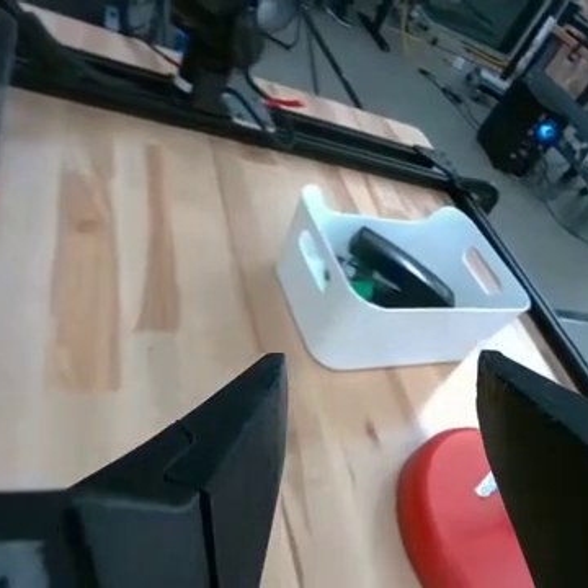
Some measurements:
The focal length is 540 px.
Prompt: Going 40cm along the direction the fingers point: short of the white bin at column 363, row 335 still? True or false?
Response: false

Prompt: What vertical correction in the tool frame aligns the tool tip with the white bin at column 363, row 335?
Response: 11.2cm down

